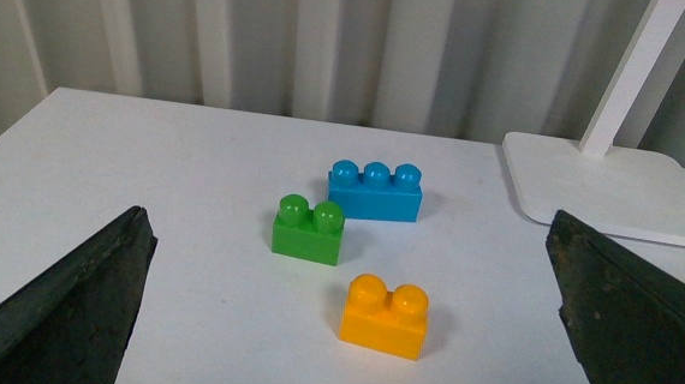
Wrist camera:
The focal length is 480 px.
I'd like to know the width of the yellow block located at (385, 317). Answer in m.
0.062 m
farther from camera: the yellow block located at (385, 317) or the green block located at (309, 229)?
the green block
